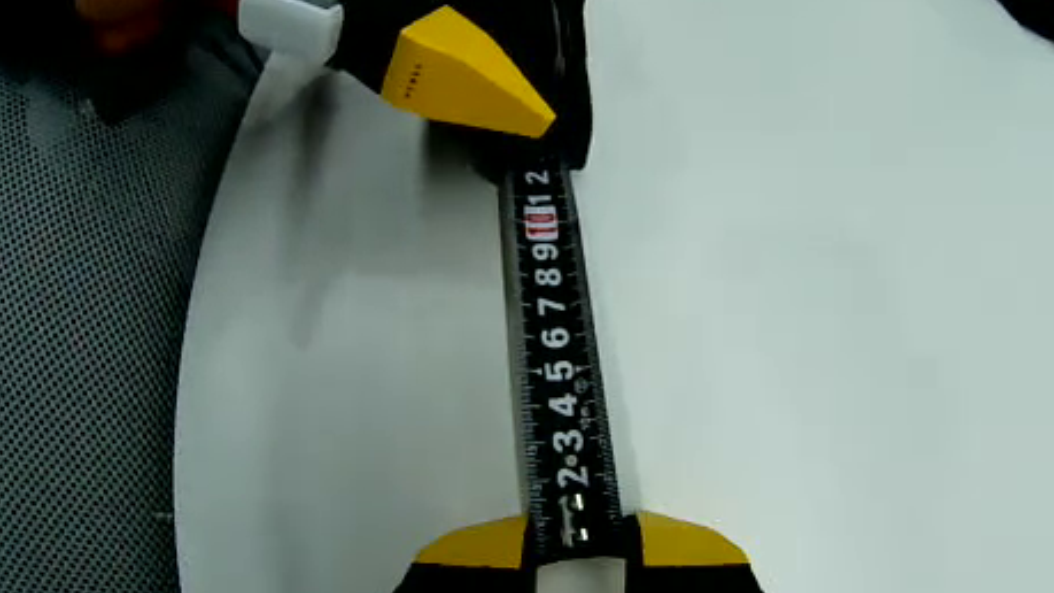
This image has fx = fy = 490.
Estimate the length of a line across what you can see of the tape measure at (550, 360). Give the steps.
Physical size ≈ 2.1 cm
Endpoints: (513, 365), (595, 355)
Size in pixels = √((595 - 513)² + (365 - 355)²) = 83 px
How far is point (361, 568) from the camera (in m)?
0.119
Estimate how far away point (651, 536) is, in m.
0.091
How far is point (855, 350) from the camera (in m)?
0.142
